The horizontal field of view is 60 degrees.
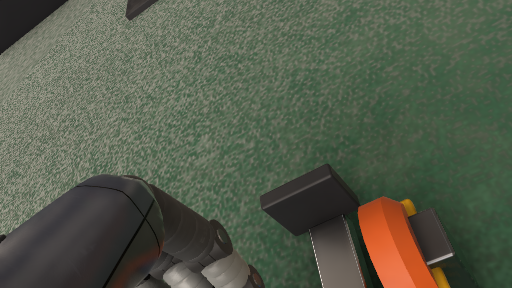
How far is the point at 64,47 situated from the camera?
0.943 m

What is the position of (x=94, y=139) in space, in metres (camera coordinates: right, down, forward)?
(-0.233, -0.006, 0.644)

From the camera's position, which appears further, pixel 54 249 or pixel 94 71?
pixel 94 71

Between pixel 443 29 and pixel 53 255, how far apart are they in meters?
0.384

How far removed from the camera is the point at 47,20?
113.3 cm

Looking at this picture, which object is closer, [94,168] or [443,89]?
[443,89]

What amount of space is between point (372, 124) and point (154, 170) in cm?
26.3

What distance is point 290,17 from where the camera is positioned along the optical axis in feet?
1.750

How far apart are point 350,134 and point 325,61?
10.4 centimetres

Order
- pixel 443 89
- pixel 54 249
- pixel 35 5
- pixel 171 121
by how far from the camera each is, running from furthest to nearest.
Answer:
pixel 35 5 > pixel 171 121 > pixel 443 89 > pixel 54 249

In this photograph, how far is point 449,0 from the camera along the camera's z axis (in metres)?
0.406

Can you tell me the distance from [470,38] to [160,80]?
0.406 m

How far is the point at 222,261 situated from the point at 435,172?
0.687 feet

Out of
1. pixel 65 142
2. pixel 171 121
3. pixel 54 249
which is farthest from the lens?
pixel 65 142

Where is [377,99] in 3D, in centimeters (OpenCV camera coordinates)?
(10.6, -3.9, 39.0)

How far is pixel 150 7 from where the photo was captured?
2.612 feet

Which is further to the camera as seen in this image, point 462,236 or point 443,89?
point 443,89

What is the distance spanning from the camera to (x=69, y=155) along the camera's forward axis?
26.01 inches

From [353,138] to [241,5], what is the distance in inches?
12.45

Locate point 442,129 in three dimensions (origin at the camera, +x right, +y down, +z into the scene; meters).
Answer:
(0.142, -0.011, 0.339)

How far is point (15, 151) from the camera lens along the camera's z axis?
2.575ft

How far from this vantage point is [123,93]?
0.672 metres

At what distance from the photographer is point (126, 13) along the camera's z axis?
0.812 m
